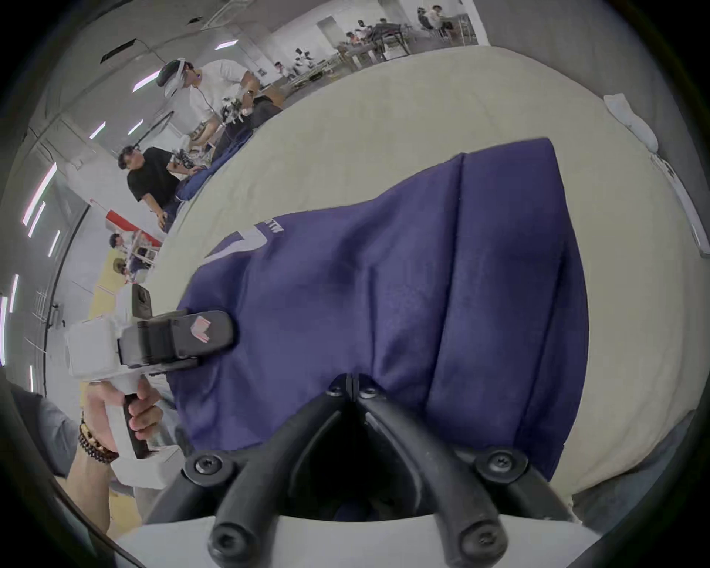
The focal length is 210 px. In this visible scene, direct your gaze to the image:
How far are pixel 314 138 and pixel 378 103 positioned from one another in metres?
0.137

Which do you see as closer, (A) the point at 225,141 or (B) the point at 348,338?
(B) the point at 348,338

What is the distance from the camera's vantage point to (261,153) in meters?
0.460

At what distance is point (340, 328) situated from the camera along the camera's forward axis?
0.408 feet

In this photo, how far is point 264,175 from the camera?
355 millimetres

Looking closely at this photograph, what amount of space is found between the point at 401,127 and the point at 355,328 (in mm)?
260

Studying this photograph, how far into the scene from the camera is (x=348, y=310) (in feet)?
0.412

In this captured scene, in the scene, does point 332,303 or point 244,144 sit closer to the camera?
point 332,303

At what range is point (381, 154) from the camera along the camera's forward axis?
0.697 ft

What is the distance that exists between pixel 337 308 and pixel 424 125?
0.804ft

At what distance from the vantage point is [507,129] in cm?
14.6

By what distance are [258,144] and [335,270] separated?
0.701 m

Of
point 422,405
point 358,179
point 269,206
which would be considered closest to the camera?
point 422,405

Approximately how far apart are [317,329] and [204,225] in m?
0.516

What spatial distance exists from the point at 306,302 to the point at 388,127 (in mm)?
260

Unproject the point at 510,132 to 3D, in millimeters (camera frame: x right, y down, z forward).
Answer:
(165, -161, 143)

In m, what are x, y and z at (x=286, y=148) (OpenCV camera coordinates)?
(-0.147, -0.290, 0.373)

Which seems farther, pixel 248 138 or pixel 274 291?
pixel 248 138

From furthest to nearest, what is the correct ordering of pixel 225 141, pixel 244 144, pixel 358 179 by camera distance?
pixel 225 141
pixel 244 144
pixel 358 179

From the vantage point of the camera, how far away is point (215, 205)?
0.466 metres

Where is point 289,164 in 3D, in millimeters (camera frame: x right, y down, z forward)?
(-114, -209, 318)

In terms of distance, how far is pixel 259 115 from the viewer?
0.910 meters

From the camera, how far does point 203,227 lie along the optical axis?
44.0 centimetres
